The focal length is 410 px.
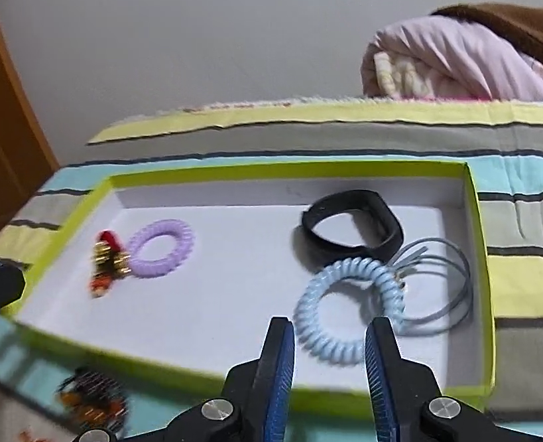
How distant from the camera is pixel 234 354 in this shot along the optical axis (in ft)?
0.658

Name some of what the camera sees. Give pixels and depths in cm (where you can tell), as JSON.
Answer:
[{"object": "pale blue coil bracelet", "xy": [349, 307]}, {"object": "purple coil bracelet", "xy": [162, 247]}, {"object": "red-and-gold charm", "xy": [105, 265], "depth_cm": 25.9}, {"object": "black band", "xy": [349, 227]}, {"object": "dark ornament", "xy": [93, 401], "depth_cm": 18.2}]

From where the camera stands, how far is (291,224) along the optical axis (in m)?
0.267

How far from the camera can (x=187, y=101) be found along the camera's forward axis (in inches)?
51.65

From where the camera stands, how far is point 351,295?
8.33 inches

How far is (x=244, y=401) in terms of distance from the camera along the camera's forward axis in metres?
0.084

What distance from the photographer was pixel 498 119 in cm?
30.9

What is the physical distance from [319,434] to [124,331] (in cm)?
13.2

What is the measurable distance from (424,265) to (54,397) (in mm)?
232

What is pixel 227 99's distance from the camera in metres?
1.326

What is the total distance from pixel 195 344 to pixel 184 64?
47.08 inches

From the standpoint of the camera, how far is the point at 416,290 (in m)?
0.203

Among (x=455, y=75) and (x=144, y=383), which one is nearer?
(x=144, y=383)

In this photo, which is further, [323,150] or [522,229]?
[323,150]

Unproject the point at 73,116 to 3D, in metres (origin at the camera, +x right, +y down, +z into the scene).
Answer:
(-0.699, -0.360, 1.278)

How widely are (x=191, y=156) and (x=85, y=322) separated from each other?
0.632ft

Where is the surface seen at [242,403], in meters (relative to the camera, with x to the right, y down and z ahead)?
(-0.007, 0.040, 0.083)

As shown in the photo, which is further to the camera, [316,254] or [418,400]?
[316,254]
